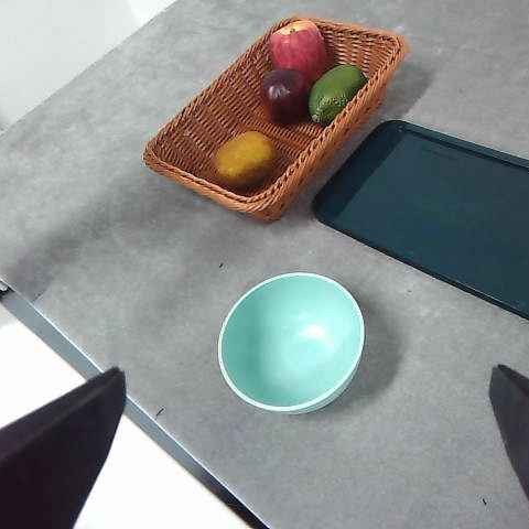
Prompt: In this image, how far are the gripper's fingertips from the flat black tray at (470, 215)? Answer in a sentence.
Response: Measured from the fingertips, the flat black tray is 0.401 m away.

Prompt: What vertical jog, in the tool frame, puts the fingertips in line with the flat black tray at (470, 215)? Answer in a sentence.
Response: In the tool frame, the vertical correction needed to align with the flat black tray at (470, 215) is 0.060 m down.

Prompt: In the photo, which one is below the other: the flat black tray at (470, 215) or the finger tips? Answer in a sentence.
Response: In the photo, the finger tips are below the flat black tray at (470, 215).

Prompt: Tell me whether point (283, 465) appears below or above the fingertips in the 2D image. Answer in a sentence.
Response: In the 2D image, point (283, 465) is below the fingertips.

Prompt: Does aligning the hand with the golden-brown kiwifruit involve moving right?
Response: no

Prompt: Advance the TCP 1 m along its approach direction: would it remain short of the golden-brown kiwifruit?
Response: no

